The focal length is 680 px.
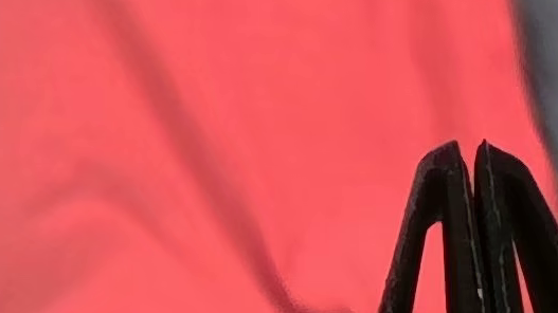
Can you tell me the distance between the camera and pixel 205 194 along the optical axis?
0.24m

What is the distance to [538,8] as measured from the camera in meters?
0.20

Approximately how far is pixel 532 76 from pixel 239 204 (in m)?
0.11

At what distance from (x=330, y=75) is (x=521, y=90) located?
61mm

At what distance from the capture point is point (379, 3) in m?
0.22

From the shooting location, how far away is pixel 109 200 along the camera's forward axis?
26.3 centimetres

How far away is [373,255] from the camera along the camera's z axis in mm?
226

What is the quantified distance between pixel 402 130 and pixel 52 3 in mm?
131

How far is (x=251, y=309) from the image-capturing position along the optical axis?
249 mm

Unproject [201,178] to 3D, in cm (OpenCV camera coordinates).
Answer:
(-2.5, 0.8, 24.4)

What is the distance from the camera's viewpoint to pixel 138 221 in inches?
10.25

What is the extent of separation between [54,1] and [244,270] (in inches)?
4.48

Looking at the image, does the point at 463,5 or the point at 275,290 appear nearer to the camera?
the point at 463,5

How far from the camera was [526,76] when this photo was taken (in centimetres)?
20.5

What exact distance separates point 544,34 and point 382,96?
54 mm

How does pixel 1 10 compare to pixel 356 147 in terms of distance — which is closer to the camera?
pixel 356 147

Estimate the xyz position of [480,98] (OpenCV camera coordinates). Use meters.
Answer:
(0.064, -0.018, 0.209)

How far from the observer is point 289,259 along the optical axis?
240 millimetres

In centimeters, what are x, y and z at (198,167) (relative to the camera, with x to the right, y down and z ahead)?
(-2.6, 0.4, 24.4)

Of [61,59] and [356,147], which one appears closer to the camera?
[356,147]

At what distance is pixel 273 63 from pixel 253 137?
0.03 metres
